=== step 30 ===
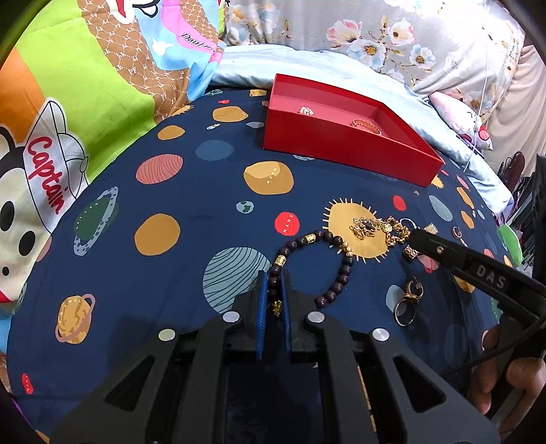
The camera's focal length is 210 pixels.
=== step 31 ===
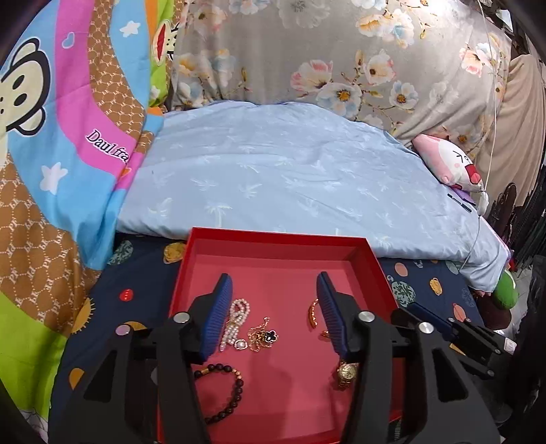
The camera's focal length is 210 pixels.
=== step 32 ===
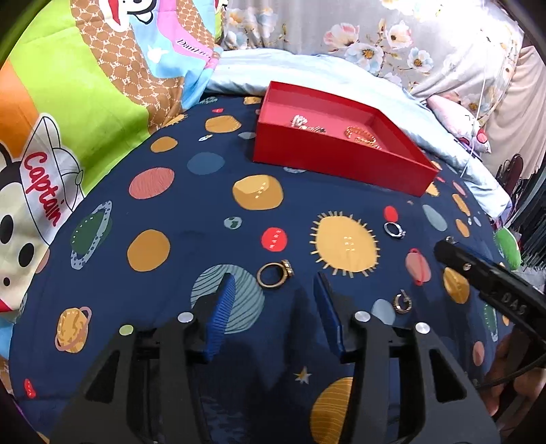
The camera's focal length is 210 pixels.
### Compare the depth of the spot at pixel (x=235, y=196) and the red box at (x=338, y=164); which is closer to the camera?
The spot at pixel (x=235, y=196), by the look of it.

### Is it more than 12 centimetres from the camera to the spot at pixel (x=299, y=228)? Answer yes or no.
yes

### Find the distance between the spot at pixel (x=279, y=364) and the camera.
The camera is 10.3 centimetres from the spot at pixel (x=279, y=364).

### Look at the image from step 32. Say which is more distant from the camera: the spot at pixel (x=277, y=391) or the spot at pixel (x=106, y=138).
the spot at pixel (x=106, y=138)

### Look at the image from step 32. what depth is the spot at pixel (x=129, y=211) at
Estimated at 15.3 centimetres.

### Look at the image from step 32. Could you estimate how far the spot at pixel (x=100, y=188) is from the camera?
Close to 16.6 centimetres.

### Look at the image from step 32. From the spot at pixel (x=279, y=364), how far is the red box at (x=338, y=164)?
Estimated: 20.0 centimetres.

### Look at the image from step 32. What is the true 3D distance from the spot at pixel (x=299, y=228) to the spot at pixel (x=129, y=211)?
It comes to 15.0 centimetres.

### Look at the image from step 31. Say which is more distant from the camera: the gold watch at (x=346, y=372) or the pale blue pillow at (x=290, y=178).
The pale blue pillow, it's more distant.

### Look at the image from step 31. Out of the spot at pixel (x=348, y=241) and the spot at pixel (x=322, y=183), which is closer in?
Should be the spot at pixel (x=348, y=241).

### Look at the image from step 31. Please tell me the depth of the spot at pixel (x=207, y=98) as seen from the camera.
84.9 centimetres from the camera.

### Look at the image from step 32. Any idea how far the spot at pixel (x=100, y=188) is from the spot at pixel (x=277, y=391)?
Roughly 24.2 centimetres.

